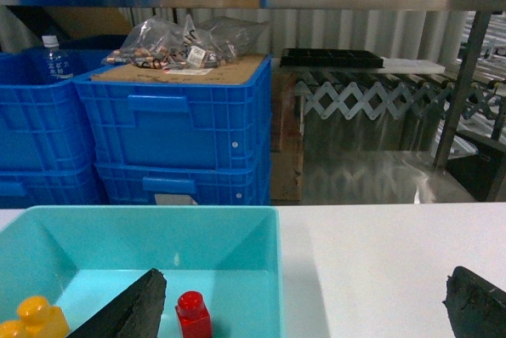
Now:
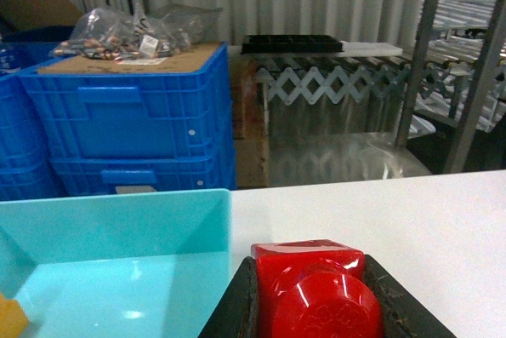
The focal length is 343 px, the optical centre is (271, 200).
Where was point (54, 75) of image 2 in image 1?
[106, 82]
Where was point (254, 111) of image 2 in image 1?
[291, 125]
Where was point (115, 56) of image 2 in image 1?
[163, 65]
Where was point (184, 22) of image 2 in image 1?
[230, 34]
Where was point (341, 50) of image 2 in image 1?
[381, 66]
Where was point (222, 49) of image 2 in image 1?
[267, 62]
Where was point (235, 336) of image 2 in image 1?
on the gripper
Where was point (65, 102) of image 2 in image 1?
[114, 109]
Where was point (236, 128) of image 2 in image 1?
[273, 141]
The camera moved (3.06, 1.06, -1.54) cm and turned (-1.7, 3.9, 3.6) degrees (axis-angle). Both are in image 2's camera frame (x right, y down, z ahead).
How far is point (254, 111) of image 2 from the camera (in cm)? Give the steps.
In image 1: (291, 125)
Lens distortion: small
Corrected for the turn = (291, 125) rotated by (1.7, -3.9, -3.6) degrees = (263, 114)
Disparity in x = 263 - 254 = 9 px, too small to triangulate
Depth by eye ≈ 122.7 cm
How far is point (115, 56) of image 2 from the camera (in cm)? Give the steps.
In image 1: (163, 65)
Lens distortion: small
Corrected for the turn = (163, 65) rotated by (1.7, -3.9, -3.6) degrees = (126, 58)
Disparity in x = 126 - 115 = 11 px
Pixels from centre = 126 - 271 = -145 px
Depth = (focal length * move right - pixels from centre * move ahead) / disparity = (343 * 3.06 - (-145) * (-1.54)) / 11 = (1049.58 - 223.3) / 11 = 826.28 / 11 = 75.1 cm
